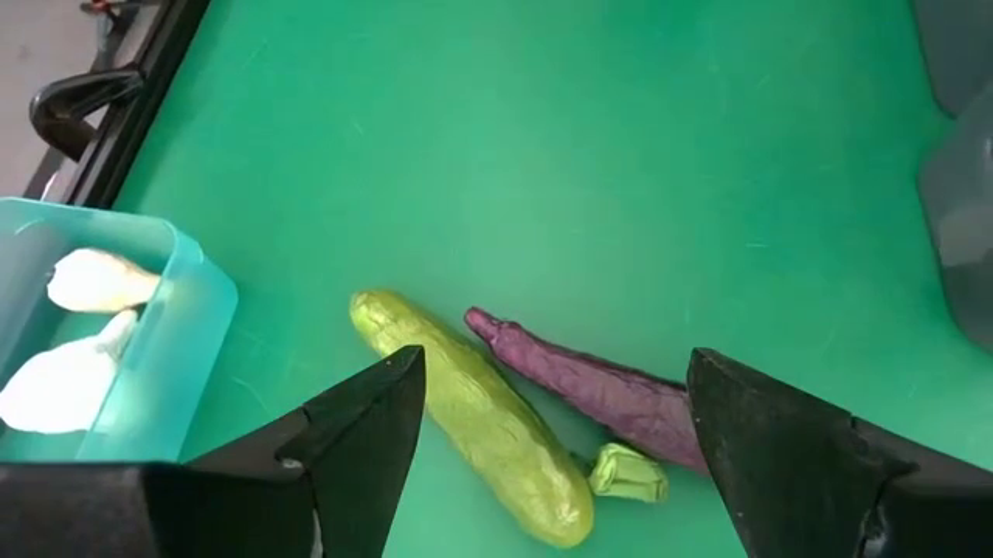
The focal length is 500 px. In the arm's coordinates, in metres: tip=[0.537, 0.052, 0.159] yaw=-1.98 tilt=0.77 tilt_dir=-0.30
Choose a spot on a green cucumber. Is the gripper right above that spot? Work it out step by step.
Green cucumber: pixel (501, 436)
Spot straight below the gripper: (555, 440)
Gap right in the image ≈ -0.023 m
Gap up in the image ≈ 0.001 m
Image right, in the arm's axes = (cos(yaw), sin(yaw)) = (cos(-1.98), sin(-1.98)) = (-0.398, -0.917)
Image up, in the arm's axes = (-sin(yaw), cos(yaw)) = (0.917, -0.398)
Move = gap right × image right + gap up × image up = -0.023 × (-0.398, -0.917) + 0.001 × (0.917, -0.398) = (0.010, 0.021) m
New position = tip + move = (0.537, 0.052) + (0.010, 0.021) = (0.547, 0.073) m
Length of the move = √(0.010² + 0.021²) = 0.023 m
Lined up (within 0.02 m)? 0.023 ≥ 0.02, so no
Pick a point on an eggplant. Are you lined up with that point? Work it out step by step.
Eggplant: pixel (629, 400)
Spot straight below the gripper: (555, 440)
Gap right in the image ≈ 0.034 m
Gap up in the image ≈ 0.016 m
Image right, in the arm's axes = (cos(yaw), sin(yaw)) = (cos(-1.98), sin(-1.98)) = (-0.398, -0.917)
Image up, in the arm's axes = (-sin(yaw), cos(yaw)) = (0.917, -0.398)
Move = gap right × image right + gap up × image up = 0.034 × (-0.398, -0.917) + 0.016 × (0.917, -0.398) = (0.001, -0.038) m
New position = tip + move = (0.537, 0.052) + (0.001, -0.038) = (0.538, 0.014) m
Length of the move = √(0.001² + (-0.038)²) = 0.038 m
Lined up (within 0.02 m)? 0.038 ≥ 0.02, so no
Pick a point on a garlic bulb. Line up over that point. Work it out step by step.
Garlic bulb: pixel (101, 284)
Spot straight below the gripper: (555, 440)
Gap right in the image ≈ -0.251 m
Gap up in the image ≈ 0.088 m
Image right, in the arm's axes = (cos(yaw), sin(yaw)) = (cos(-1.98), sin(-1.98)) = (-0.398, -0.917)
Image up, in the arm's axes = (-sin(yaw), cos(yaw)) = (0.917, -0.398)
Move = gap right × image right + gap up × image up = -0.251 × (-0.398, -0.917) + 0.088 × (0.917, -0.398) = (0.181, 0.195) m
New position = tip + move = (0.537, 0.052) + (0.181, 0.195) = (0.718, 0.247) m
Length of the move = √(0.181² + 0.195²) = 0.266 m
Lined up before the move (within 0.02 m)? 0.266 ≥ 0.02, so no
